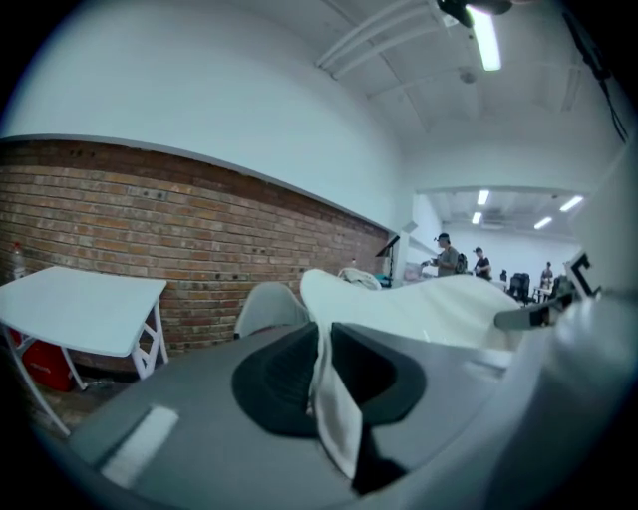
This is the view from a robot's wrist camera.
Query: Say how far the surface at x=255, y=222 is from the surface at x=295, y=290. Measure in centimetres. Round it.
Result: 61 centimetres
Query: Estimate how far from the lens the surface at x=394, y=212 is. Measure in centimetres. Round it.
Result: 200 centimetres
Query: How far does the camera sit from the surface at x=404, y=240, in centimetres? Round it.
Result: 222 centimetres
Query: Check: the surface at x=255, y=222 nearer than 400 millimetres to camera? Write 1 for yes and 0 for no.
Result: 0
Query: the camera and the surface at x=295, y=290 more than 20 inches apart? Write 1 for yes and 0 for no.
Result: 1
